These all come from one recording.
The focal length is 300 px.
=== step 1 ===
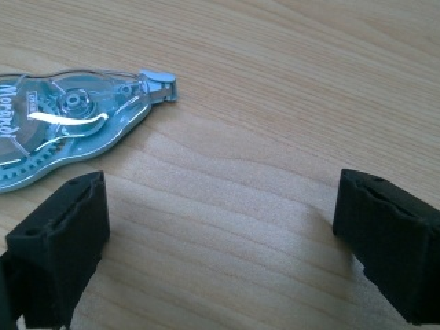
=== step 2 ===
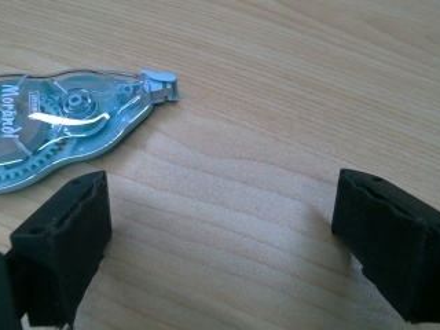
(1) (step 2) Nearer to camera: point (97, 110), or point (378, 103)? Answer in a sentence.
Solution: In the comparison between point (97, 110) and point (378, 103), the closer to the camera is point (97, 110).
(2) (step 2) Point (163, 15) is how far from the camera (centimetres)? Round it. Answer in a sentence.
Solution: Point (163, 15) lies at roughly 16 centimetres from the camera.
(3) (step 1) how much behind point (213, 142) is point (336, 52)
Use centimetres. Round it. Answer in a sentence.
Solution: Subtracting the depth of point (213, 142) from that of point (336, 52) gives 3 centimetres.
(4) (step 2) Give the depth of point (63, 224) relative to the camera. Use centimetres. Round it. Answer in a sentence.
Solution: The z-distance from the camera to point (63, 224) is 6 centimetres.
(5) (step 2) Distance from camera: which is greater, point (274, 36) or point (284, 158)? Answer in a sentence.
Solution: Given point (274, 36) and point (284, 158), the farther one from the lens is point (274, 36).
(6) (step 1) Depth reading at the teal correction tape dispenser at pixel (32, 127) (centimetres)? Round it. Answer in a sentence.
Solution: The teal correction tape dispenser at pixel (32, 127) sits 10 centimetres from the camera.
